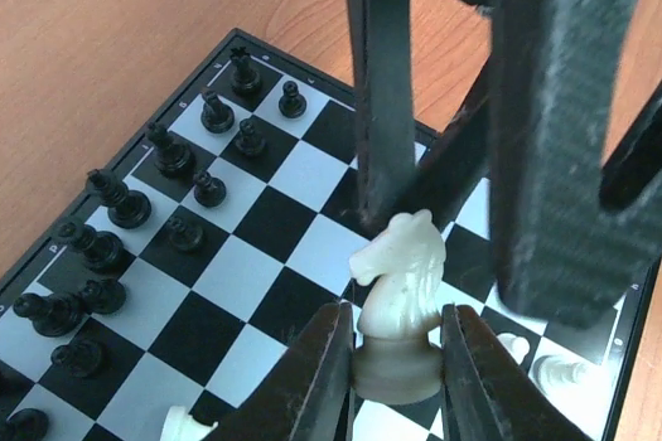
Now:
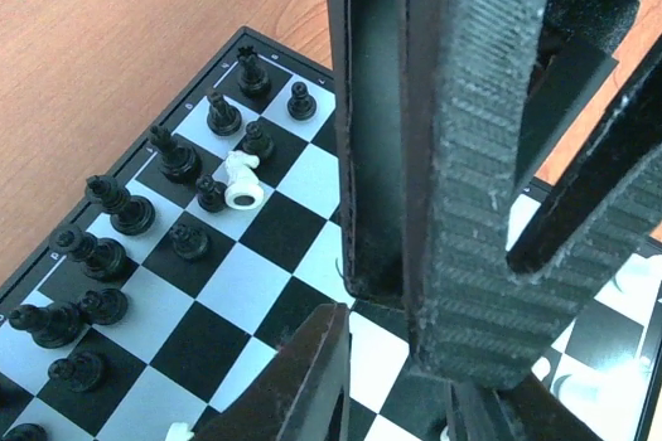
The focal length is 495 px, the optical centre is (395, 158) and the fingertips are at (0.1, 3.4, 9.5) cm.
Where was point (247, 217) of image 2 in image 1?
[240, 210]
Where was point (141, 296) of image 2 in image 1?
[138, 286]
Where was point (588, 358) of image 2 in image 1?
[565, 340]
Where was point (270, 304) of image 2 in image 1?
[263, 292]
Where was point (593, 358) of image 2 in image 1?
[569, 340]
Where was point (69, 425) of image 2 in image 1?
[70, 409]
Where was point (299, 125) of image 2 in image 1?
[290, 122]
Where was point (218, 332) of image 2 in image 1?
[214, 319]
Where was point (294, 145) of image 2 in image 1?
[285, 142]
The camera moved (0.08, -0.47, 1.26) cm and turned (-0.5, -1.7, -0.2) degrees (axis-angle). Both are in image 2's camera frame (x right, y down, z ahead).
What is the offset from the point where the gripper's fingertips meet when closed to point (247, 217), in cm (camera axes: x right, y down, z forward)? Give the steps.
Match in image 1: (240, 210)
Lens distortion: small
Without the rotation = (240, 210) rotated by (0.5, 1.7, 0.2) degrees = (256, 205)
Disparity in y = 205 - 217 = -12 px
Pixels from centre = 205 - 158 = 47 px
Depth = (focal length * move down - pixels from centre * move ahead) / disparity = (495 * (-0.47) - 47 * 1.26) / (-12) = (-232.65 - 59.22) / (-12) = -291.87 / (-12) = 24.3 cm
Right of the camera = (x - centre x) * depth / focal length = (247 - 395) * 24.3 / 495 = -7.3 cm
Down from the camera = (y - centre y) * depth / focal length = (217 - 158) * 24.3 / 495 = 2.9 cm
Offset = (right, down, depth) - fingertips = (-7.3, 2.9, 24.3) - (0.1, 3.4, 9.5) = (-7.4, -0.5, 14.8) cm
Would the fingertips close on that exact spot? no
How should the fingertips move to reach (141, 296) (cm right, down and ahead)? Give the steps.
Match in image 1: (138, 286)
Lens distortion: small
Without the rotation = (138, 286) rotated by (0.5, 1.7, 0.2) degrees = (156, 279)
Disparity in y = 279 - 296 = -17 px
Pixels from centre = 279 - 158 = 121 px
Depth = (focal length * move down - pixels from centre * move ahead) / disparity = (495 * (-0.47) - 121 * 1.26) / (-17) = (-232.65 - 152.46) / (-17) = -385.11 / (-17) = 22.7 cm
Right of the camera = (x - centre x) * depth / focal length = (141 - 395) * 22.7 / 495 = -11.6 cm
Down from the camera = (y - centre y) * depth / focal length = (296 - 158) * 22.7 / 495 = 6.3 cm
Offset = (right, down, depth) - fingertips = (-11.6, 6.3, 22.7) - (0.1, 3.4, 9.5) = (-11.7, 2.9, 13.2) cm
Would the fingertips close on that exact spot? no
